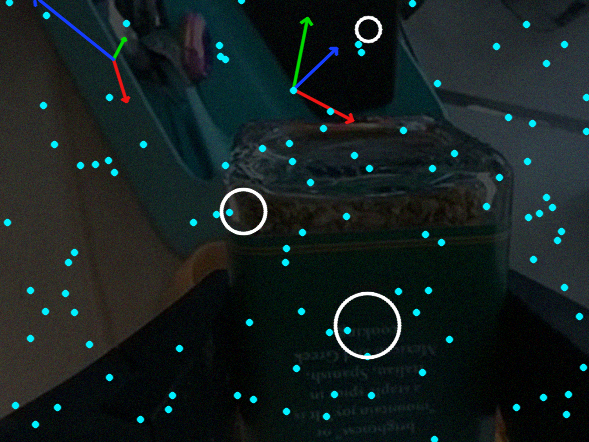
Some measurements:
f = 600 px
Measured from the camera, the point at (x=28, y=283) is 320 mm away.
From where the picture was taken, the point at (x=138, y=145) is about 344 mm away.
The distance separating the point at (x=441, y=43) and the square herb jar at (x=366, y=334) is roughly 2644 mm.
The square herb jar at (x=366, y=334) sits 86 mm from the camera.
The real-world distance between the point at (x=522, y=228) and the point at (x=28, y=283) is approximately 2173 mm.
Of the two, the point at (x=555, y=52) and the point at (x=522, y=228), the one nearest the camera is the point at (x=522, y=228).
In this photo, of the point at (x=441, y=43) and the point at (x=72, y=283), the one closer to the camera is the point at (x=72, y=283).
